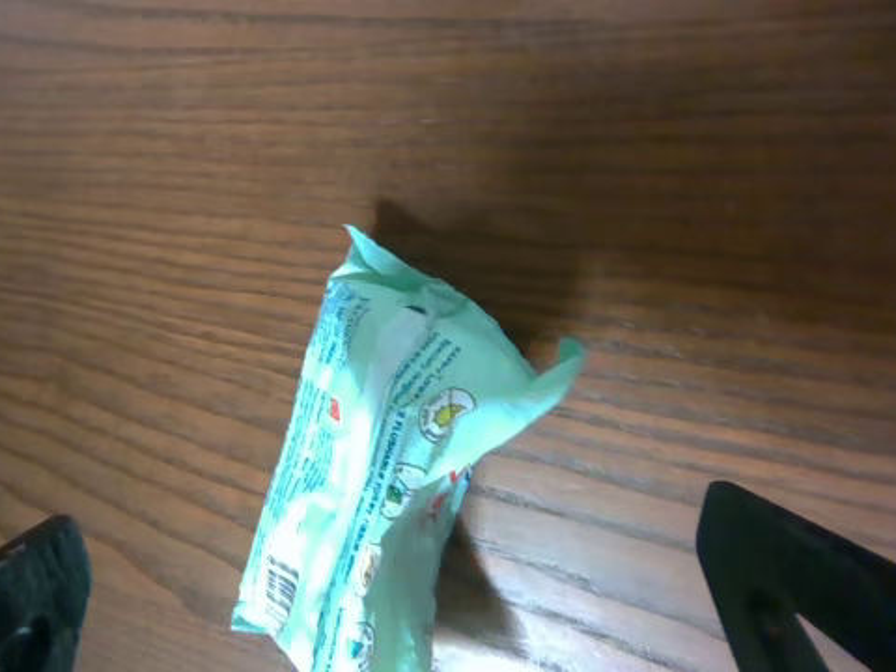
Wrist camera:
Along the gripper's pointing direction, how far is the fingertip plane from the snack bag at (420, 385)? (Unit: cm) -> 4.1 cm
